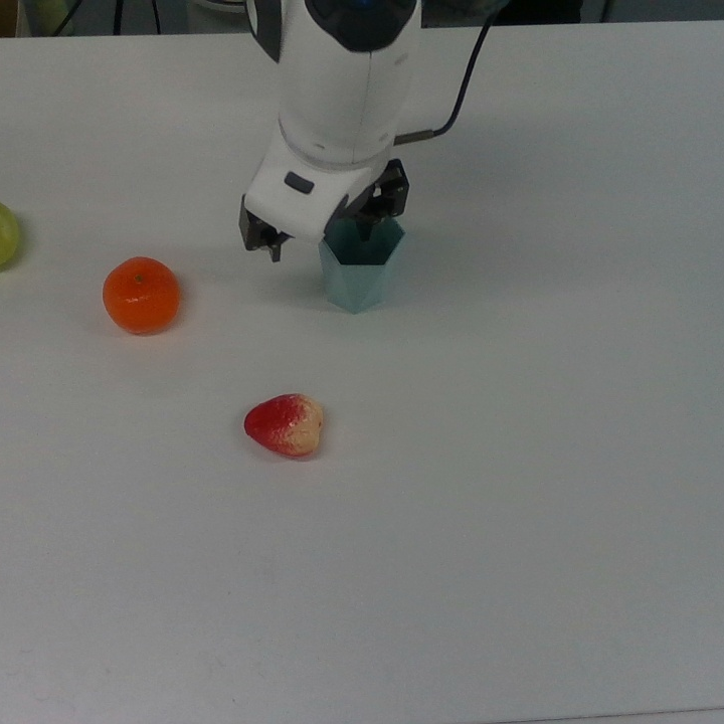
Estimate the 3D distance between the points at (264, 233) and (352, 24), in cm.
29.7
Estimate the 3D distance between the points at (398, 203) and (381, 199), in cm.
2.6
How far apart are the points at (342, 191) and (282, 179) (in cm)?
4.4
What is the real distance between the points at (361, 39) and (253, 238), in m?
0.282
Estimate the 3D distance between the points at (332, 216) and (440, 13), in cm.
15.8
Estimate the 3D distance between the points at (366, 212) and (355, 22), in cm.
27.9
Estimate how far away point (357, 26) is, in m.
0.517
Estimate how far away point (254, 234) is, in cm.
77.0
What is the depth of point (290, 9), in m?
0.536
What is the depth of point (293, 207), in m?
0.641
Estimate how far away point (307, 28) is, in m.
0.523
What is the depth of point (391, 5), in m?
0.520
